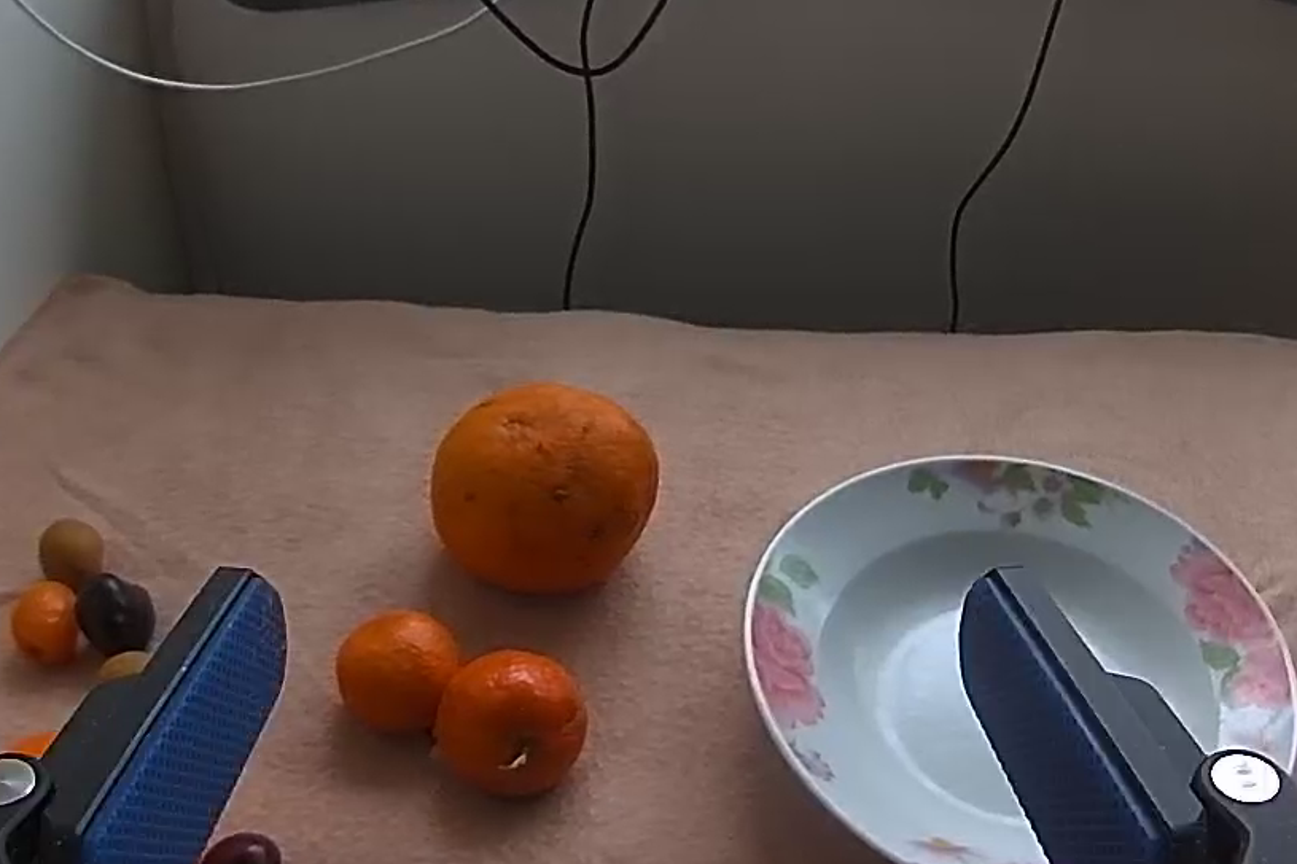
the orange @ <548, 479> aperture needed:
7.2 centimetres
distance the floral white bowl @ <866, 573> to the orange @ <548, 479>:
10.8 centimetres
